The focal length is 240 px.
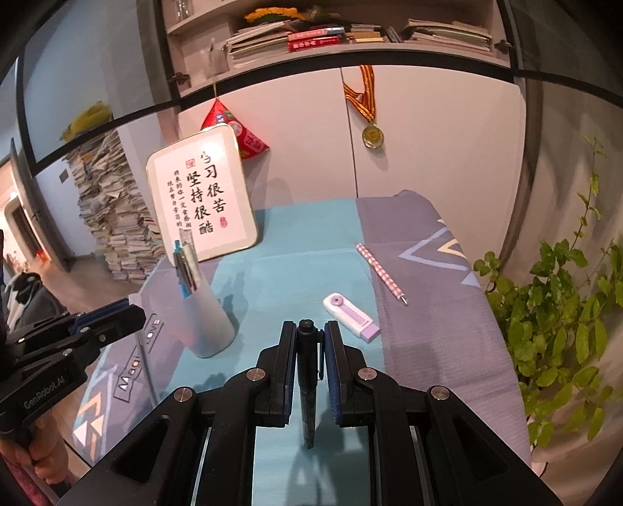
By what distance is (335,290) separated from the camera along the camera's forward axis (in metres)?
0.317

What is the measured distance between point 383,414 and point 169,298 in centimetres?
26.6

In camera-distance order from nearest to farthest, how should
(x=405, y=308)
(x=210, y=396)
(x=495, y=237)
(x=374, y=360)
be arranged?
(x=210, y=396), (x=374, y=360), (x=405, y=308), (x=495, y=237)

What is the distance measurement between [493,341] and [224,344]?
321 millimetres

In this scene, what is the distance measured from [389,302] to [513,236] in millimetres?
740

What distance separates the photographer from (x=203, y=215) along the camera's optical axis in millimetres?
405

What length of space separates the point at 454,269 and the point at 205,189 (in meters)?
0.436

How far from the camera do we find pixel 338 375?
3.08 inches

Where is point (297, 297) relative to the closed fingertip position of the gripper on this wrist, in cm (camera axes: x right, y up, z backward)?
(-1.8, -0.6, -19.0)

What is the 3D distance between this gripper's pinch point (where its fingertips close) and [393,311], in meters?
0.177

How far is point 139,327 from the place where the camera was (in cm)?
13.3

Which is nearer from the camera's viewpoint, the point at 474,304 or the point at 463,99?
the point at 474,304

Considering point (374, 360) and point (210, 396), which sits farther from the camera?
point (374, 360)

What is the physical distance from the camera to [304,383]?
12.4cm

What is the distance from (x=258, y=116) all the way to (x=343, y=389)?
2.233 ft

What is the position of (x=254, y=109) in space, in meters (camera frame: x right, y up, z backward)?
(-0.152, 0.428, -0.545)

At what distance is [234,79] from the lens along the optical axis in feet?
1.658

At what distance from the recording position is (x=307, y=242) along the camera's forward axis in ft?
1.344

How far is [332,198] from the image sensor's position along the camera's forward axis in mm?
696

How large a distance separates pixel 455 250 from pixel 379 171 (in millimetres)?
370

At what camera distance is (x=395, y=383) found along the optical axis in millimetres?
73

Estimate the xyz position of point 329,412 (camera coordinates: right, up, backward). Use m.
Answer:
(0.019, -0.138, -0.195)

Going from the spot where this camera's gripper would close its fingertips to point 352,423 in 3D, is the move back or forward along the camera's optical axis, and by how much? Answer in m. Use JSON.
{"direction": "back", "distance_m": 0.064}

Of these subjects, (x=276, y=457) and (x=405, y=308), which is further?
(x=405, y=308)

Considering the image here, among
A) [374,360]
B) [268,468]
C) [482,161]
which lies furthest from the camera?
[482,161]

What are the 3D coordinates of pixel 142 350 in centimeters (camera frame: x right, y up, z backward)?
(-12.6, -6.3, -14.0)

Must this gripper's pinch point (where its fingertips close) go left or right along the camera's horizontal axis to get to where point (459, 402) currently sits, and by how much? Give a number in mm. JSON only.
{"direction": "right", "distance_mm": 48}
